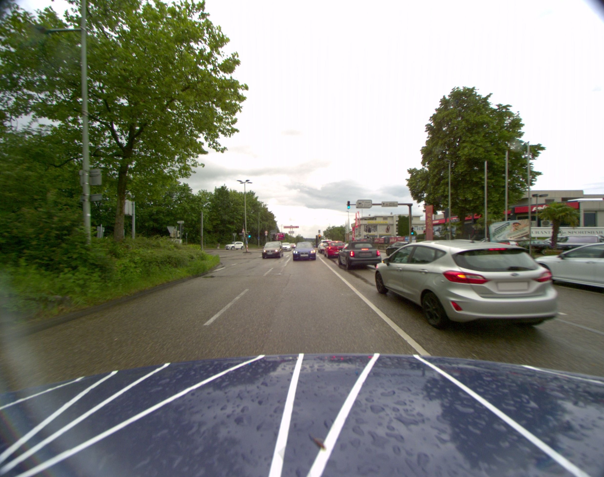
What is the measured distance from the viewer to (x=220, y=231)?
5557cm

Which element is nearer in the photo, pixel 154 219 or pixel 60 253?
pixel 60 253

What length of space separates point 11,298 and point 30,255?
1.51 metres

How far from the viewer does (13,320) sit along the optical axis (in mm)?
4271

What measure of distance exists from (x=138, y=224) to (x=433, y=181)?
150 feet

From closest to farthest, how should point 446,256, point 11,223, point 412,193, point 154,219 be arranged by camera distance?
point 446,256
point 11,223
point 412,193
point 154,219

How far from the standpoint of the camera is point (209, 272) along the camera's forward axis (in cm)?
1252

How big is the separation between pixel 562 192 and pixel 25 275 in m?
61.1

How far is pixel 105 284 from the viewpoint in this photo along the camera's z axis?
20.5ft

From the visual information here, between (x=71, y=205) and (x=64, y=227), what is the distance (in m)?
1.98

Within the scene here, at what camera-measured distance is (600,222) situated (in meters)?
27.8

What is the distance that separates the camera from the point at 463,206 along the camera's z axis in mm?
26374

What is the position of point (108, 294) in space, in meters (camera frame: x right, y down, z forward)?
(-5.39, 1.56, 6.19)

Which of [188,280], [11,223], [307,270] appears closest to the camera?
[11,223]

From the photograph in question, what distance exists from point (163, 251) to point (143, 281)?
3617 millimetres

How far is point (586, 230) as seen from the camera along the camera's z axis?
2385 cm

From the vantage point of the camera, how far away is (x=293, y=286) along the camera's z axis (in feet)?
26.4

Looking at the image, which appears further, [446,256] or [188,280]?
[188,280]

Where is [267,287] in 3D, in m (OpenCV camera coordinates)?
(-1.25, 1.78, 8.09)

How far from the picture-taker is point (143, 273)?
815cm

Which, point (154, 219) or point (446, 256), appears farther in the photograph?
point (154, 219)

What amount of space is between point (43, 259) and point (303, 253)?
13402 millimetres

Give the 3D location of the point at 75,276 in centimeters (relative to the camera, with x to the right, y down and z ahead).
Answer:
(-585, 98, 575)
